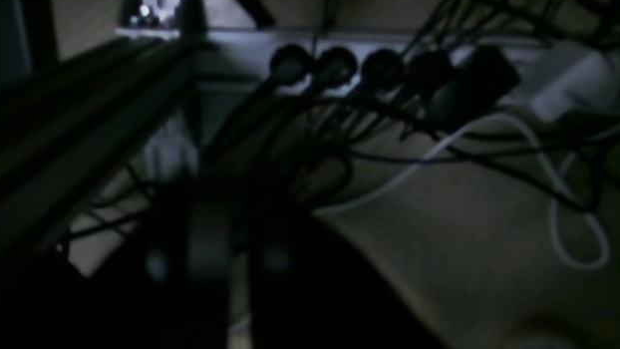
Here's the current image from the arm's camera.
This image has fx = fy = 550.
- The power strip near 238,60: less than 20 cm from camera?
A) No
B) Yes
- A) No
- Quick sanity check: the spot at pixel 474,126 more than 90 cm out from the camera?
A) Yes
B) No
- B) No
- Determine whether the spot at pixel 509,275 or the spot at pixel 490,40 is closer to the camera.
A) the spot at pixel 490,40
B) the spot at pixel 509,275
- A) the spot at pixel 490,40
